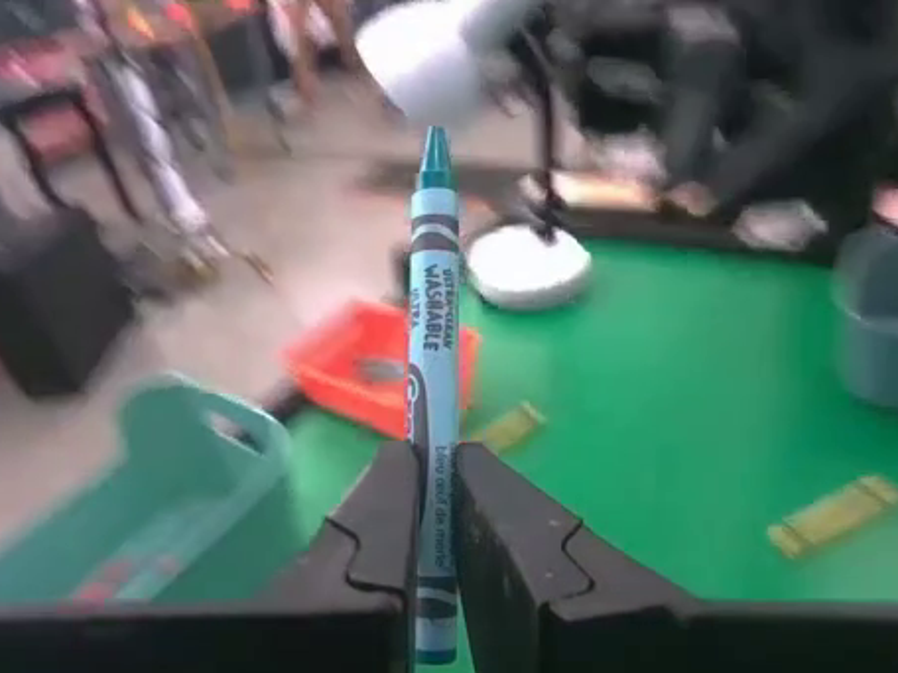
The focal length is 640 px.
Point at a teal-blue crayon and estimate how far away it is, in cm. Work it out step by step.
Location: (430, 296)
Edge pixels: (430, 664), (436, 127)
Span in the image = √((436 − 430)² + (664 − 127)²) = 537 px
Physical span ≈ 9.4 cm
Depth = focal length × physical span / span in the image = 640 × 9.4 / 537 = 11.2 cm
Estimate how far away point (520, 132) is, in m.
3.704
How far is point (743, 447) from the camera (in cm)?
46.0
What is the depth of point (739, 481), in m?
0.436
